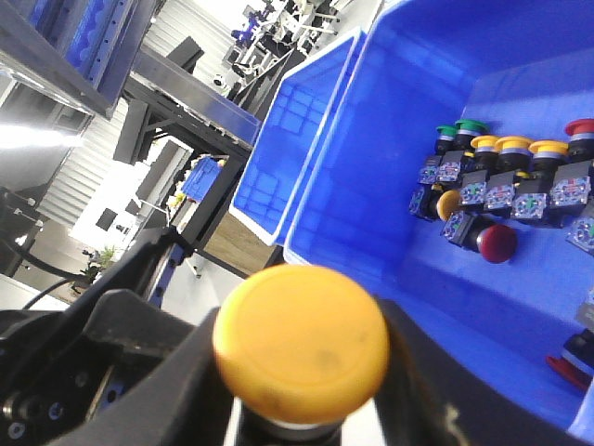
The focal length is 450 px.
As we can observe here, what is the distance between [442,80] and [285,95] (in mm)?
442

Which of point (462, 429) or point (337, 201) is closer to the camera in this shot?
point (462, 429)

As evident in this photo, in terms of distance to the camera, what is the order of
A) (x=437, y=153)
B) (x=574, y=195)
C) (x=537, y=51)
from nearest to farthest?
(x=574, y=195) → (x=537, y=51) → (x=437, y=153)

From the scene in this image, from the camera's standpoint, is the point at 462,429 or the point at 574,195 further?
the point at 574,195

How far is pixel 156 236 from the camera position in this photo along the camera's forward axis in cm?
20.7

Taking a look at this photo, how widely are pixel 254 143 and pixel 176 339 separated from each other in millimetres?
883

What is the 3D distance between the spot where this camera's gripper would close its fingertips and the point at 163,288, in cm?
10.4

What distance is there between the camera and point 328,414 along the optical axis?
81 mm

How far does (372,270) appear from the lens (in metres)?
0.594

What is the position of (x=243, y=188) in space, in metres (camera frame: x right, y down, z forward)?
(-0.122, -0.053, 0.975)

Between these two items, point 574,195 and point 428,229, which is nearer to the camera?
point 574,195

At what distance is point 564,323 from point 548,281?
0.039 metres

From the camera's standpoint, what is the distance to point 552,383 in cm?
34.4

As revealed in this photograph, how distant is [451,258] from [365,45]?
0.281 meters

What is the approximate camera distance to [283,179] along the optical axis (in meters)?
0.995

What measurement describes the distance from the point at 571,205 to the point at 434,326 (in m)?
0.171

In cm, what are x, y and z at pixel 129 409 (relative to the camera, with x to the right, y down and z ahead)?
(-2.7, 3.1, 7.2)

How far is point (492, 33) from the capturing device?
19.32 inches

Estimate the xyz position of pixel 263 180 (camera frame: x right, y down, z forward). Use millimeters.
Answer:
(-81, -70, 984)

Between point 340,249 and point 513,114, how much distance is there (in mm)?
252

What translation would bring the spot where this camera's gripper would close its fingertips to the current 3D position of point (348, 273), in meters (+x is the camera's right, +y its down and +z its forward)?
(0.059, 0.044, 0.451)

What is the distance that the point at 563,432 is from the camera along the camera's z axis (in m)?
0.063

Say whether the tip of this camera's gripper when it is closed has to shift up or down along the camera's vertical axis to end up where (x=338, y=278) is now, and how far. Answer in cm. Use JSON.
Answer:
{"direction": "up", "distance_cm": 1.7}

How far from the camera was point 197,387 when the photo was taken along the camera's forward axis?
7.9 cm

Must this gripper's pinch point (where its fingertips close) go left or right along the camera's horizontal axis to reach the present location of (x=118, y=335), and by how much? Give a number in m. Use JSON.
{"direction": "left", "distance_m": 0.069}

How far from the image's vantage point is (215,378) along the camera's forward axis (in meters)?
0.090

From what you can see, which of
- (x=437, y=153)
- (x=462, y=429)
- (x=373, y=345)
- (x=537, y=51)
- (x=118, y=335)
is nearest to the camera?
(x=462, y=429)
